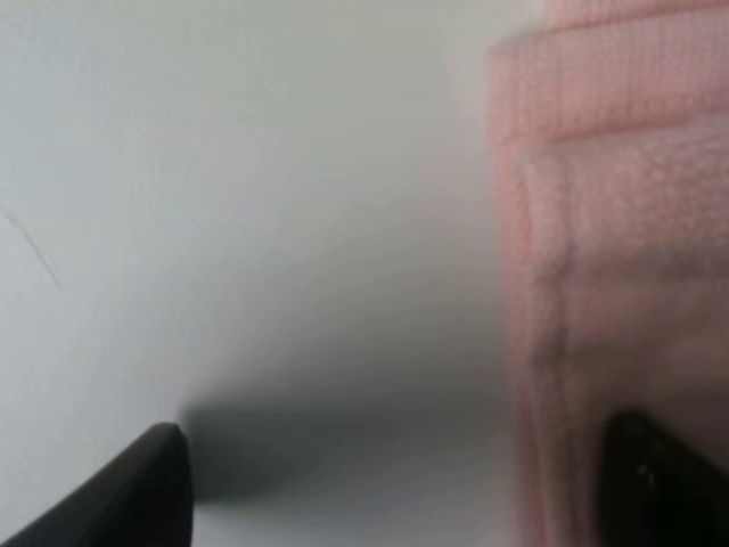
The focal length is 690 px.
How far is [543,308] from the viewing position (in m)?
0.116

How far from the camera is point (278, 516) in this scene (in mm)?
131

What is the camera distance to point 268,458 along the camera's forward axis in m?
0.127

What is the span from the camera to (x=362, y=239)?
116 millimetres

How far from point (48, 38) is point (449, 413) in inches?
3.55

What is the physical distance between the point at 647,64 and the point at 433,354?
5.8cm

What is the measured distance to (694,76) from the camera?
10.6 cm

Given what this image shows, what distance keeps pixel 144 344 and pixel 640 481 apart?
0.271 feet

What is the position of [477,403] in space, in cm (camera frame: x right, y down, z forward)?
(2.1, 2.4, 12.5)

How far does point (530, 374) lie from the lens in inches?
4.76

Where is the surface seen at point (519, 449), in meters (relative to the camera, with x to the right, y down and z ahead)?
(0.028, 0.033, 0.127)

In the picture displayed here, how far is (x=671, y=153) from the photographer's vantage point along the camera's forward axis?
10.5cm

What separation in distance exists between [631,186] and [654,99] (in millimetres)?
14

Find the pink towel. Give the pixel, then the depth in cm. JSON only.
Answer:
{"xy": [615, 286], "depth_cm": 11.2}

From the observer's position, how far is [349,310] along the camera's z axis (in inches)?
4.72
